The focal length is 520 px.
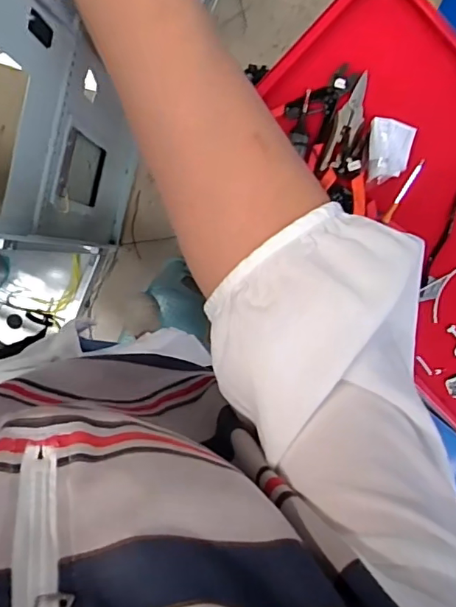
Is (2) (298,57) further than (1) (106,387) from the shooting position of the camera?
Yes

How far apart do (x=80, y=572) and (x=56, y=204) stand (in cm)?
112.0

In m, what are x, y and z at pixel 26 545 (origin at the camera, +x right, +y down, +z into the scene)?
(-0.079, 0.095, 0.195)

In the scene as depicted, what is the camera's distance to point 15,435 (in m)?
0.22

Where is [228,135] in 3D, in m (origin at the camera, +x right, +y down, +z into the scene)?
(0.001, -0.073, 0.235)

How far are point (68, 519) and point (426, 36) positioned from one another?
880 millimetres

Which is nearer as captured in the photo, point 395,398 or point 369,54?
point 395,398

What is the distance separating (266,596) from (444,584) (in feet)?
0.22

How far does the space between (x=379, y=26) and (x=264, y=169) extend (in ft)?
2.38

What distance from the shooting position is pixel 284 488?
222mm

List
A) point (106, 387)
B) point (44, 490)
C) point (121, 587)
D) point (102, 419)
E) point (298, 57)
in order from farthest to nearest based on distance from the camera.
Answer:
point (298, 57), point (106, 387), point (102, 419), point (44, 490), point (121, 587)

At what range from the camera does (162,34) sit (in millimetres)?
216

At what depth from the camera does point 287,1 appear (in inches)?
64.20

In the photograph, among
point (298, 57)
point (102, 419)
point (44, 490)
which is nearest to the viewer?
point (44, 490)

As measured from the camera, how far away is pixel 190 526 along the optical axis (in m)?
0.20

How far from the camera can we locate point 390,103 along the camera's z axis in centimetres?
83.3

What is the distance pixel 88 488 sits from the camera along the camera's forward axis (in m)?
0.21

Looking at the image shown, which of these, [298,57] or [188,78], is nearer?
[188,78]

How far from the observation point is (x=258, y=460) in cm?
24.6

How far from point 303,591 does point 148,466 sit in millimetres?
79

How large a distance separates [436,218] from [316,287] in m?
0.67

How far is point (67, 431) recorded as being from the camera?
22.6 cm

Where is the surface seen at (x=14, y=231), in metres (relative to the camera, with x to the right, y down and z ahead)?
(-0.425, -0.139, 1.055)
